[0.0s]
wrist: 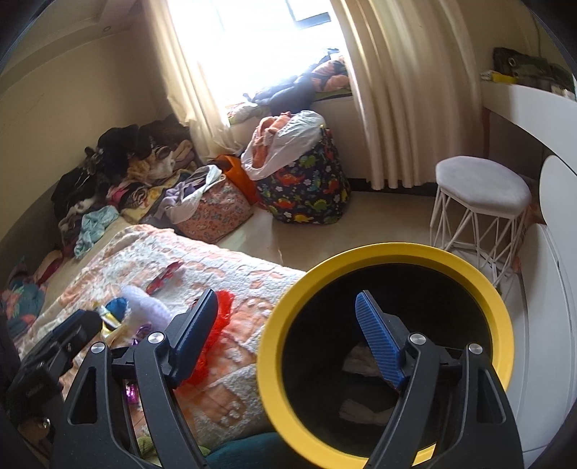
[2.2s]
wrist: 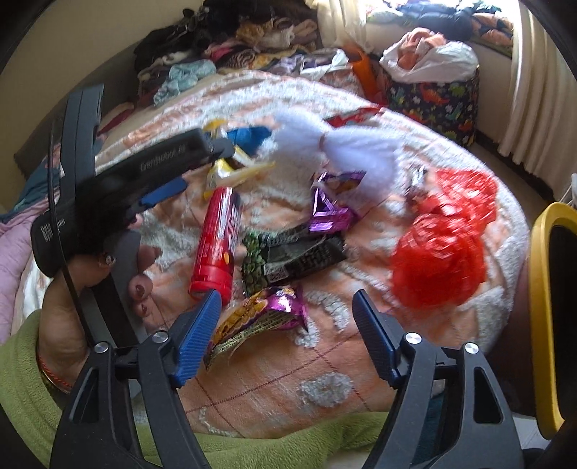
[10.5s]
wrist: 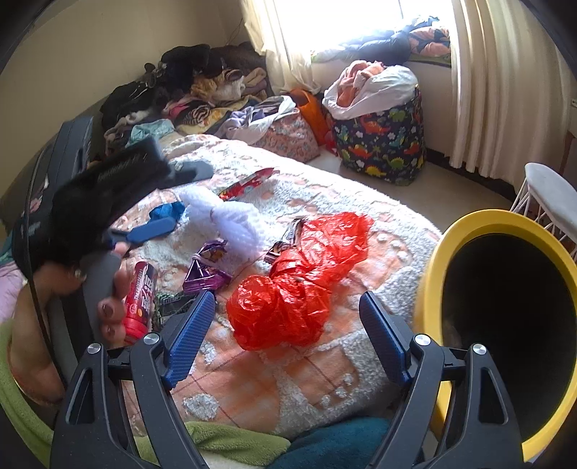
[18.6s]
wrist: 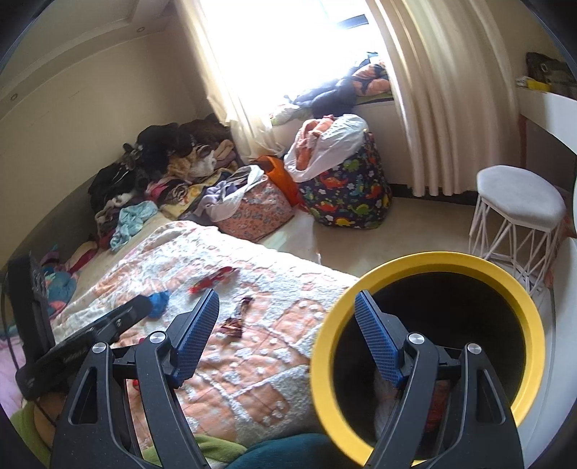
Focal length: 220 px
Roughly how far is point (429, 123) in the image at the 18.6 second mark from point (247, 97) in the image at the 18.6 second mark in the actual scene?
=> 131 centimetres.
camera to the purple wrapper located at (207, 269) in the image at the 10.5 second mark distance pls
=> 21 centimetres.
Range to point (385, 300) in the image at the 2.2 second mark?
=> 14 centimetres.
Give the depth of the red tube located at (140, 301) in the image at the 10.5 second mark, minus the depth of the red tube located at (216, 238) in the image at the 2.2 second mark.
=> 4 centimetres.
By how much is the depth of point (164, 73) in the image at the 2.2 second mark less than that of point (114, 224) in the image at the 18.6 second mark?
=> 29 centimetres.
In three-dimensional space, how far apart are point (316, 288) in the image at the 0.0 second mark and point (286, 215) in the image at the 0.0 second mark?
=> 105 centimetres.
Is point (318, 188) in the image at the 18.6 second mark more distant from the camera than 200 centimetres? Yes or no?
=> No.
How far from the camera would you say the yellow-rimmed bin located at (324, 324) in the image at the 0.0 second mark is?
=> 28 centimetres.
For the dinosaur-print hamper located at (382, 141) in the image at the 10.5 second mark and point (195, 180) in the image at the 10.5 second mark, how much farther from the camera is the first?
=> 76 centimetres.
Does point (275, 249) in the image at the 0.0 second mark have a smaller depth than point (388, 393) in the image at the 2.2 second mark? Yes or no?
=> No.
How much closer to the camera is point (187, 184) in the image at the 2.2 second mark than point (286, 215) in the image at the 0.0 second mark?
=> 107 centimetres.
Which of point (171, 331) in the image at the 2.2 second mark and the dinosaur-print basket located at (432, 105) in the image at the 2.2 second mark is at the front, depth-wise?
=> Point (171, 331) in the image at the 2.2 second mark.
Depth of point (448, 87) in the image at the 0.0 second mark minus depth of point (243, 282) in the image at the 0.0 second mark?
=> 28 centimetres.
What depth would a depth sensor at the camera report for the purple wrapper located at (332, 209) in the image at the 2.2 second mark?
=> 16 centimetres.
